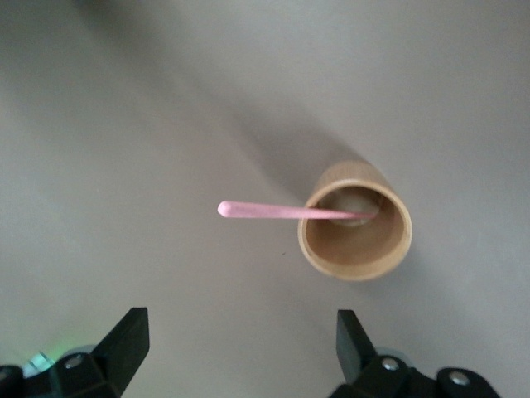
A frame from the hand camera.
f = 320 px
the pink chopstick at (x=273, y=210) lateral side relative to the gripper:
Right
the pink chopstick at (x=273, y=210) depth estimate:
8in
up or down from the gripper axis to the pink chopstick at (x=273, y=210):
Up
